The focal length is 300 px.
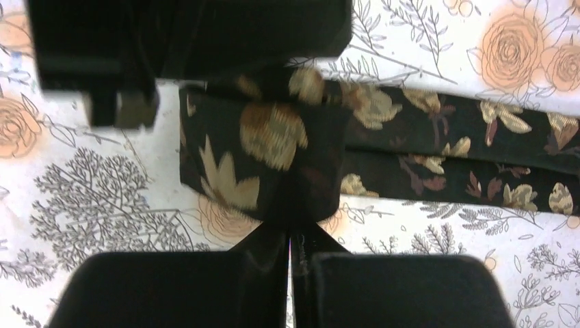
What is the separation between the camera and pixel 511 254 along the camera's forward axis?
18.8 cm

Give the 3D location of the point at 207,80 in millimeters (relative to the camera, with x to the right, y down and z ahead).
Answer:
(-23, -23, 79)

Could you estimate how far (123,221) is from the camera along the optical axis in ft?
0.457

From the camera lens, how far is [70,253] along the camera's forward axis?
0.450 ft

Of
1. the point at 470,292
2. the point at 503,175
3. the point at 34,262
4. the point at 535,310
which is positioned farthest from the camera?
the point at 535,310

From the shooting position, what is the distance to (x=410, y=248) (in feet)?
0.565

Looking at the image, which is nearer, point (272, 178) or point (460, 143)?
point (272, 178)

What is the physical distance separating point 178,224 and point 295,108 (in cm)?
9.0

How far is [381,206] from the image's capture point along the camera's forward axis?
0.164 m

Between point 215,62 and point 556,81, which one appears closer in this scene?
point 215,62

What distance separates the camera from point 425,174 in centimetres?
15.6

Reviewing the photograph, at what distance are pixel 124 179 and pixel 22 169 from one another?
1.62 inches

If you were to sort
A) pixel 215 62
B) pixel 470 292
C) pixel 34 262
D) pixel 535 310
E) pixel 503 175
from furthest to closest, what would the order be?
pixel 535 310 > pixel 503 175 > pixel 34 262 > pixel 215 62 > pixel 470 292

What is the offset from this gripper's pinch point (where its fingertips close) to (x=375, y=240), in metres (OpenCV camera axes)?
(0.048, 0.023, 0.018)

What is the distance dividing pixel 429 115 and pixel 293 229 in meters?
0.092

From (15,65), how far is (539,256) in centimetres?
30.3

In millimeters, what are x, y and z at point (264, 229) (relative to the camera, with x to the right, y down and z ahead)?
(-9, 21, 99)

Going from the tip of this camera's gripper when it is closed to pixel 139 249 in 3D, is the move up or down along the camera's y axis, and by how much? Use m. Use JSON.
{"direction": "down", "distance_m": 0.023}

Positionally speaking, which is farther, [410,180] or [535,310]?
[535,310]

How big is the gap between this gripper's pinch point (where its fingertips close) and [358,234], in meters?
0.044

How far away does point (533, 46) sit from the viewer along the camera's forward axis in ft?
0.541

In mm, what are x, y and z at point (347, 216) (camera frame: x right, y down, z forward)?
(30, 27, 161)

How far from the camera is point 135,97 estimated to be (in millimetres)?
48

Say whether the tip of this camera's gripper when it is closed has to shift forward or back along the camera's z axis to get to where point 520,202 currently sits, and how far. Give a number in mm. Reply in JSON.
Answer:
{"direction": "forward", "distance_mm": 21}

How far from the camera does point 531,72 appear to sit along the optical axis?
0.168 metres

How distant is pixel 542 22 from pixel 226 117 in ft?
0.608

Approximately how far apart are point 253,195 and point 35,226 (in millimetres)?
109
